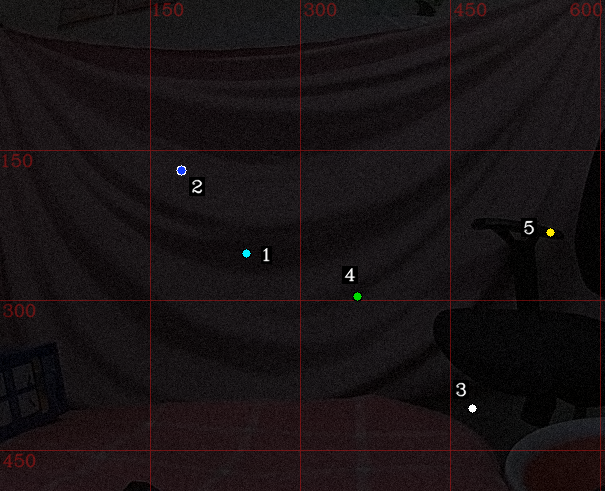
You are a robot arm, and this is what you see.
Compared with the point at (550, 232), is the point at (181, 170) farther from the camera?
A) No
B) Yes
B) Yes

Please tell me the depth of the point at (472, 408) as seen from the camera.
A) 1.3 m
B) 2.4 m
A) 1.3 m

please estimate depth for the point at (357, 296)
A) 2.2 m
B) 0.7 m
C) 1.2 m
C) 1.2 m

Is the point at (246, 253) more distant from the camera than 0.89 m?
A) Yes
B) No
A) Yes

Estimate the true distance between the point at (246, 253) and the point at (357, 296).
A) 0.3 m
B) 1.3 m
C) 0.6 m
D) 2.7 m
A) 0.3 m

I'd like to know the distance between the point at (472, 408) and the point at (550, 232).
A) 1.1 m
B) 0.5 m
B) 0.5 m

